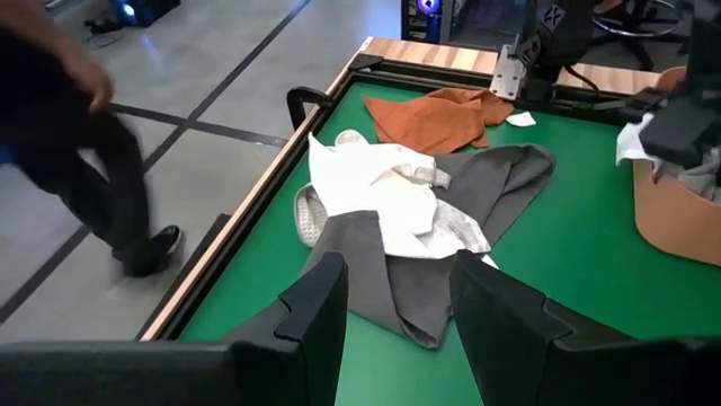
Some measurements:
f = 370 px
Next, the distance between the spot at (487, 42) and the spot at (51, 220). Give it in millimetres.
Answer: 2557 mm.
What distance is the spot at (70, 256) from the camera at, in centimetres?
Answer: 163.4 cm.
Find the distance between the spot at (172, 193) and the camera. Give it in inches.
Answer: 70.5 in.
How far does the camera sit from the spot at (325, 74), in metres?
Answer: 2.300 m.
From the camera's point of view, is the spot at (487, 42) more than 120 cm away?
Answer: Yes.
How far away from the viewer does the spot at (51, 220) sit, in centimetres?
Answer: 177.8 cm.
